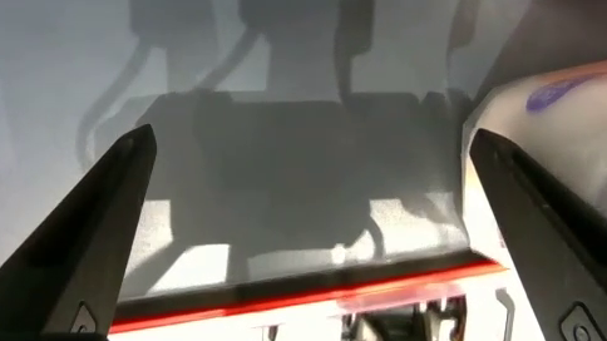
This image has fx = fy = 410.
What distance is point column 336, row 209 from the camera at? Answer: Maybe 16.1cm.
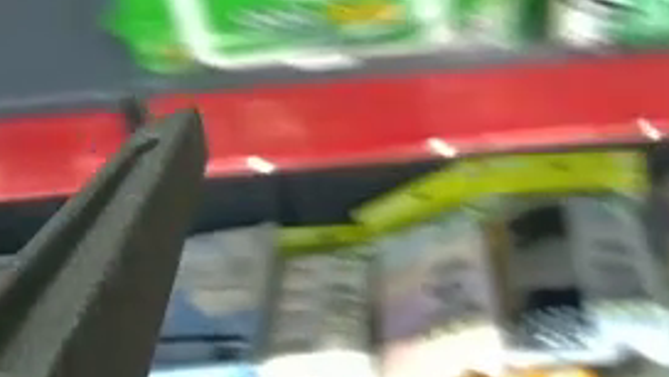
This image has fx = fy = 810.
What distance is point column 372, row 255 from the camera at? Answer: Maybe 85.5cm.
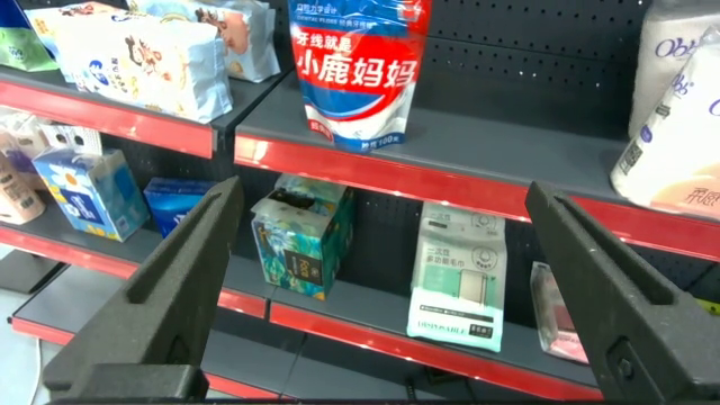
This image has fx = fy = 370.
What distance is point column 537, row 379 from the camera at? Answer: Maybe 65.6cm.
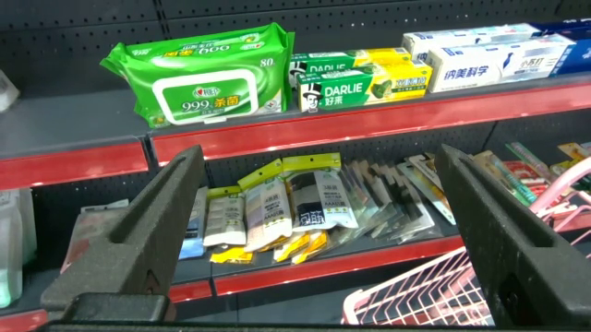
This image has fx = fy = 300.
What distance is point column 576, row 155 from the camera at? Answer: Maybe 108.7cm.
